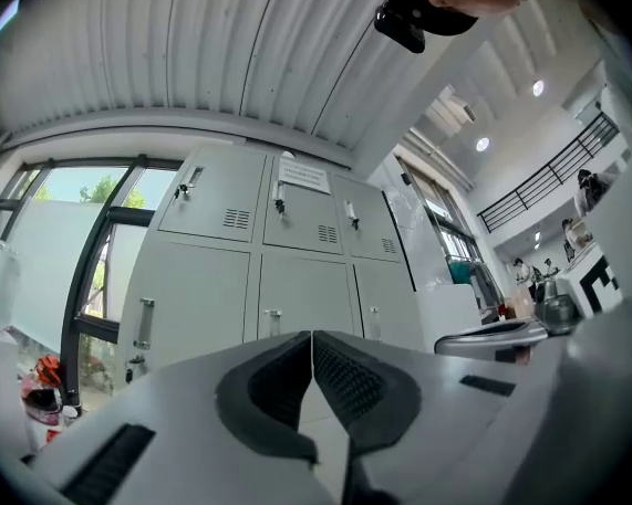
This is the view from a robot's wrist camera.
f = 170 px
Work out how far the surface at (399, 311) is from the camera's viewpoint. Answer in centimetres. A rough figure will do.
53 cm from the camera.

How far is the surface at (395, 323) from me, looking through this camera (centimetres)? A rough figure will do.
Close to 50 cm.

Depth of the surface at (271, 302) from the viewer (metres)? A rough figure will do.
It's about 0.38 m away.

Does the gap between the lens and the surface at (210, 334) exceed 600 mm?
no

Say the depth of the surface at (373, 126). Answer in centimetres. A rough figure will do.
Depth: 134 cm.

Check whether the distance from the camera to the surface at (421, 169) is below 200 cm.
no

